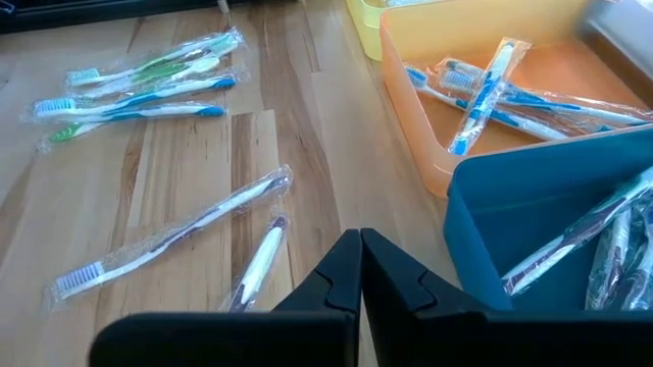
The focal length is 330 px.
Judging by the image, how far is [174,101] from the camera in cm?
35.0

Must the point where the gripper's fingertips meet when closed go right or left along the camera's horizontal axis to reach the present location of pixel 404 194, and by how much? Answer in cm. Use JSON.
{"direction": "right", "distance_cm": 4.9}

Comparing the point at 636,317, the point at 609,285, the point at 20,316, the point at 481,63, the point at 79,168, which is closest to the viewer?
the point at 636,317

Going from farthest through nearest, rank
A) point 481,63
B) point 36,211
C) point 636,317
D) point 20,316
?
1. point 481,63
2. point 36,211
3. point 20,316
4. point 636,317

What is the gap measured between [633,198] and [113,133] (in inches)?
17.84

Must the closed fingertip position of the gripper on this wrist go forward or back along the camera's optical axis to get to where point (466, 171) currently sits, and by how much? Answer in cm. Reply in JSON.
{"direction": "forward", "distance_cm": 10.9}

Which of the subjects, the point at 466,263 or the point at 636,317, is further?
the point at 466,263

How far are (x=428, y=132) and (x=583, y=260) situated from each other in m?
0.14

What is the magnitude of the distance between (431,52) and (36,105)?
0.42 m

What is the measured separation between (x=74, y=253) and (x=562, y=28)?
0.52 m

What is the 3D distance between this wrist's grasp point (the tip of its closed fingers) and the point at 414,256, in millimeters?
150

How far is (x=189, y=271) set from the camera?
246 millimetres

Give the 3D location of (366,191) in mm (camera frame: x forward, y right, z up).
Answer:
(279, 29, -6)

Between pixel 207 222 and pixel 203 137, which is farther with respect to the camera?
pixel 203 137

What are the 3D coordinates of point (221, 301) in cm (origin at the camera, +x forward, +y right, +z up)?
(23.3, -7.8, -8.3)

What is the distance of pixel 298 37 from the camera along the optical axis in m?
0.41

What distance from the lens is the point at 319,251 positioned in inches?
9.88

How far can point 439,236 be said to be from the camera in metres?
0.25

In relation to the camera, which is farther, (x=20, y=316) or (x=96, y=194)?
(x=96, y=194)

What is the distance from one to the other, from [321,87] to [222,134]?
11.5cm

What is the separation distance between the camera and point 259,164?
0.984 ft

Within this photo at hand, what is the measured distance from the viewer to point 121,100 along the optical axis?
1.136 ft

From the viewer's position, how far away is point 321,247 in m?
0.25

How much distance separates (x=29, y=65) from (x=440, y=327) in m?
0.54

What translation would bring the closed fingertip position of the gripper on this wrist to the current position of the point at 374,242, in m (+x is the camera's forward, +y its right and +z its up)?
(-0.016, 0.001, 0.002)

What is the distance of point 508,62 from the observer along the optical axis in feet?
1.06

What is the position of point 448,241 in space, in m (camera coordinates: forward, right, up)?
(0.244, 0.085, -0.042)
